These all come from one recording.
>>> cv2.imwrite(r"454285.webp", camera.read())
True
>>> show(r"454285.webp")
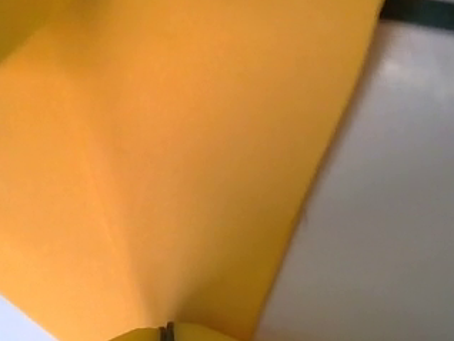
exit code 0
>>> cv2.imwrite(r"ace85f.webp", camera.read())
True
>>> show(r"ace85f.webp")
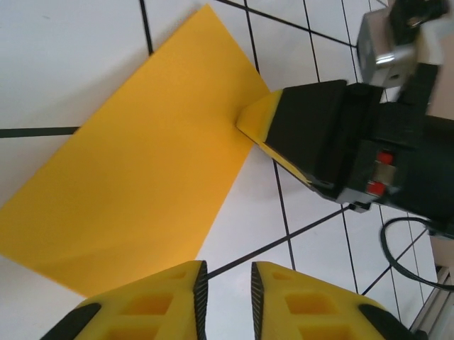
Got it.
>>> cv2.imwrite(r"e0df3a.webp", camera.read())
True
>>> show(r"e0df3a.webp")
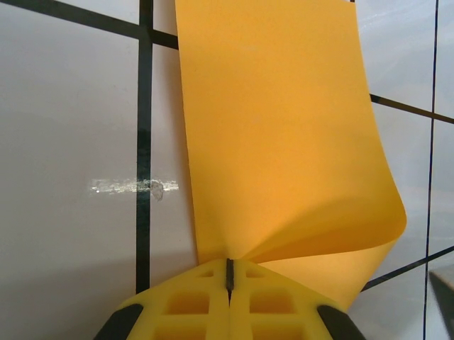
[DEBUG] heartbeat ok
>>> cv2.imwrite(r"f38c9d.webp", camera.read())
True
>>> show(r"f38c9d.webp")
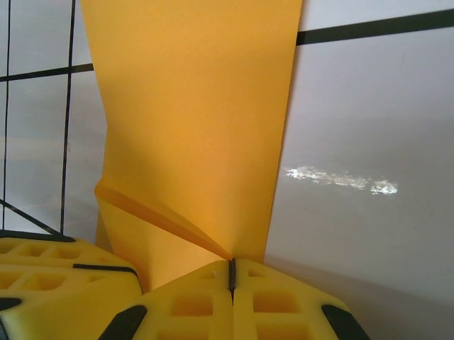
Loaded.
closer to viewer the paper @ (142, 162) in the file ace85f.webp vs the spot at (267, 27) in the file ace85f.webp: paper @ (142, 162) in the file ace85f.webp
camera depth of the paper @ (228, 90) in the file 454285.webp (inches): 3.3
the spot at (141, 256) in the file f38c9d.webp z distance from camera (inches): 4.9
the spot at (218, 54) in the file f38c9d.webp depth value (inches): 3.7
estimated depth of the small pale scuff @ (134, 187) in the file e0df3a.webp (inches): 3.1
